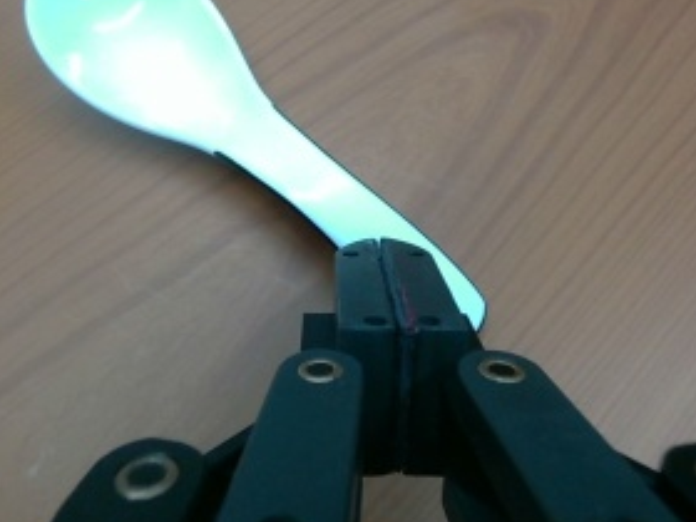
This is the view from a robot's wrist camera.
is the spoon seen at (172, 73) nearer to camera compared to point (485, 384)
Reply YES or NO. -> NO
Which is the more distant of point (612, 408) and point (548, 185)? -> Probably point (548, 185).
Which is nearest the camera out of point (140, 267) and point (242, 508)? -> That's point (242, 508).
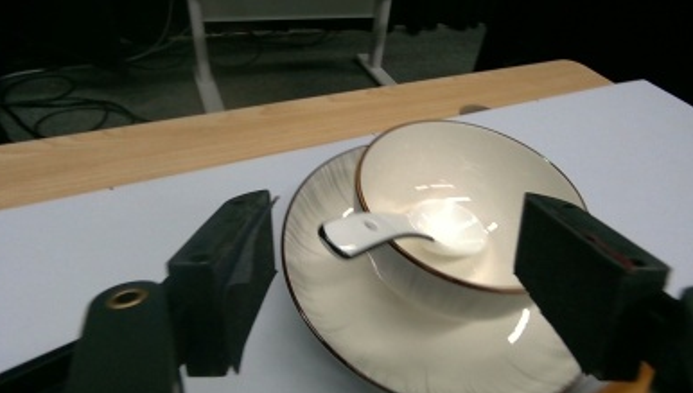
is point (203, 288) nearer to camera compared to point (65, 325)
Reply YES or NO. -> YES
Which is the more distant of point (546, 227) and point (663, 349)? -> Probably point (546, 227).
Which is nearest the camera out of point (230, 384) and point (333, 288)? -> That's point (230, 384).
